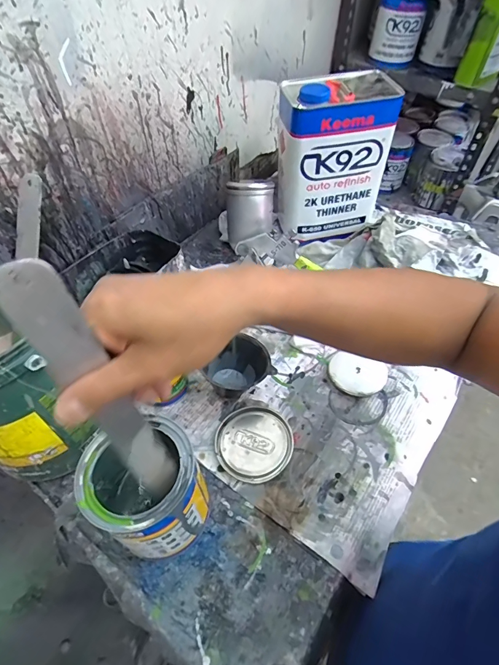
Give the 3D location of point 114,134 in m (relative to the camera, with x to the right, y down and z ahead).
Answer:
(-0.187, -0.274, 0.512)

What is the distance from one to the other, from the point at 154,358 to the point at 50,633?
1.381 metres

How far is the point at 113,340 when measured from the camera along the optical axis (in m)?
0.226

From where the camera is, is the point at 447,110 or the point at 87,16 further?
the point at 447,110

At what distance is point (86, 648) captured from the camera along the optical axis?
114.5 cm

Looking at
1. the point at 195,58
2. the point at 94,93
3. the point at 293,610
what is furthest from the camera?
the point at 195,58

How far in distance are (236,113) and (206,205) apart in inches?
7.09

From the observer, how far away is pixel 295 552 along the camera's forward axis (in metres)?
0.397

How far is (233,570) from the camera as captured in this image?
389mm

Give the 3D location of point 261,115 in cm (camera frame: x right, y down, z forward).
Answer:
(2.5, -45.2, 76.8)

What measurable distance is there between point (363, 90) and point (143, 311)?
548 mm

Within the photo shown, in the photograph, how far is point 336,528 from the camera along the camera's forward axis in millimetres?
403

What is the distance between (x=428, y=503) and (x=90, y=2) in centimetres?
160.4

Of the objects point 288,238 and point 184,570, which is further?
point 288,238

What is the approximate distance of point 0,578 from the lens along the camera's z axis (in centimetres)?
77.4

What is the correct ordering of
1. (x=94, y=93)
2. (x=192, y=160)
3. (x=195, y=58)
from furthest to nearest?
(x=192, y=160) → (x=195, y=58) → (x=94, y=93)

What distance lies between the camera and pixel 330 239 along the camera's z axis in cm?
68.7

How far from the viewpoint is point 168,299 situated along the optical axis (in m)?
0.227

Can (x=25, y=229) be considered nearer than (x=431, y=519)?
Yes

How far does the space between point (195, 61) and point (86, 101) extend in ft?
0.670

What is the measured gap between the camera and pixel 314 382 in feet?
1.717

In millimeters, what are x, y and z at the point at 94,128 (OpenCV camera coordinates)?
(-203, -267, 483)
